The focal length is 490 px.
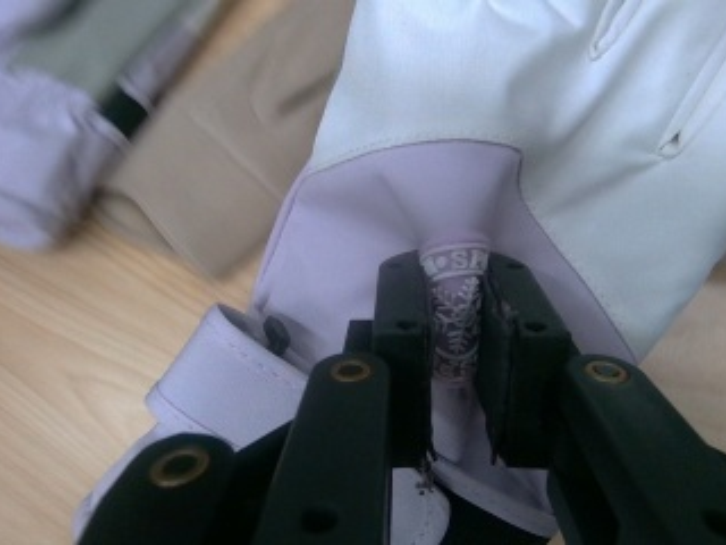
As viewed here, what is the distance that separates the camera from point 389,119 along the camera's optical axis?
0.340 feet

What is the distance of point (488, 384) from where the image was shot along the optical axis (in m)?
0.087

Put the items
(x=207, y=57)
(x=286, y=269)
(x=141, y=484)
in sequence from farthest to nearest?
(x=207, y=57)
(x=286, y=269)
(x=141, y=484)

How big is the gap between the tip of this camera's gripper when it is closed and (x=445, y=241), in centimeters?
1.6

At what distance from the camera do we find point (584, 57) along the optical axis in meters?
0.104

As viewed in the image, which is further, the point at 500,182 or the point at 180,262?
the point at 180,262

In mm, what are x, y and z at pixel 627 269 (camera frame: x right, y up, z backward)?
(60, 1, -107)

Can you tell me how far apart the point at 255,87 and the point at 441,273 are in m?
0.184

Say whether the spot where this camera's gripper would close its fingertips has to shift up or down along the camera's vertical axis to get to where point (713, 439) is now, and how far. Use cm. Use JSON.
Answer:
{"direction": "down", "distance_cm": 4.9}

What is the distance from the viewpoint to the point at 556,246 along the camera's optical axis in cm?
10.9

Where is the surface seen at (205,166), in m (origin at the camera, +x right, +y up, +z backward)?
(-0.073, 0.049, -0.235)

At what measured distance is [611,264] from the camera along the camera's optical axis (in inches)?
4.21

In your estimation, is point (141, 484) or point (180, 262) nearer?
point (141, 484)

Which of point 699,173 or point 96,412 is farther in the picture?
point 96,412

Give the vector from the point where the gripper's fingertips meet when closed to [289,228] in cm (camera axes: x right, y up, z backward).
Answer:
(-3.5, 1.9, -1.2)

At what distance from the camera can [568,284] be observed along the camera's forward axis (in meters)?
0.107

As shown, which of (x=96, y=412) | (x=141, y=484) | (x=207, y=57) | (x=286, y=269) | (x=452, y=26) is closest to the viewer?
(x=141, y=484)

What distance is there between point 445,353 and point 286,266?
0.046 meters

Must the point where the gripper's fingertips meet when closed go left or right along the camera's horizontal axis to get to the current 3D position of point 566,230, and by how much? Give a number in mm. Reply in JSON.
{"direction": "right", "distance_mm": 29}

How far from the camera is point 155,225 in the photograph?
9.00 inches

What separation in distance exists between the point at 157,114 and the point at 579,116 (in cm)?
21.2

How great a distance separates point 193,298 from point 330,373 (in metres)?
0.158

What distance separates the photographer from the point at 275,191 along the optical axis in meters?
0.224

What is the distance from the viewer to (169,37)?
0.797ft

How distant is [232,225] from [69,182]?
0.071 metres

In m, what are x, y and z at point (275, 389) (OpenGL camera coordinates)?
(-0.018, -0.025, -0.106)
